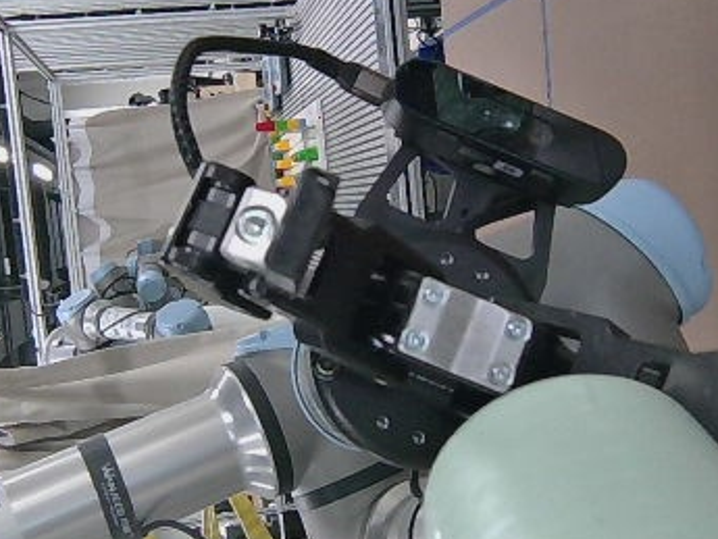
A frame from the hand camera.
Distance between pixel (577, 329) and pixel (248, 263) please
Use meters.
0.095 metres
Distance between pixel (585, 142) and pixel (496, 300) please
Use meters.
0.061 metres
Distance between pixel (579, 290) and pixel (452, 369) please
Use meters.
0.117 metres
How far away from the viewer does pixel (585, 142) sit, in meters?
0.297 metres
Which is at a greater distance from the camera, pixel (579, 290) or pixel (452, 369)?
Pixel (579, 290)
